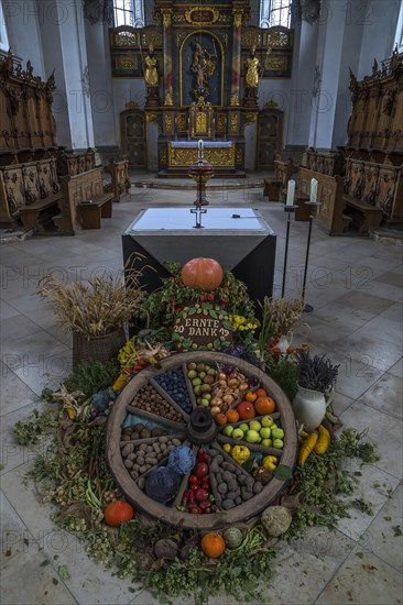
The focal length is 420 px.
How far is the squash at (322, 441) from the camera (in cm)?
263.7
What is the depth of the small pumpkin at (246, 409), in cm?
253.3
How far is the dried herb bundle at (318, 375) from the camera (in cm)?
277.9
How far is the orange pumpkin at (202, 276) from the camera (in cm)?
320.7
